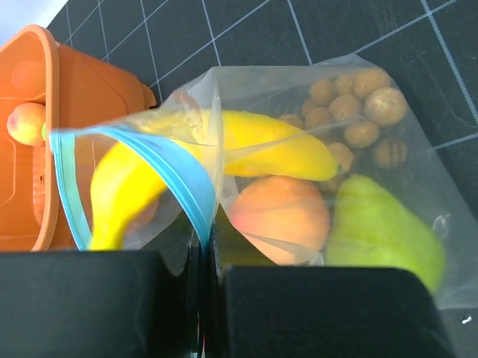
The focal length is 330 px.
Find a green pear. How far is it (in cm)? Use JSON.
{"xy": [375, 233], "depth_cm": 24.9}
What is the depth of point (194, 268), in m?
0.08
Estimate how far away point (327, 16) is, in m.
0.33
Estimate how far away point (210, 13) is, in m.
0.42
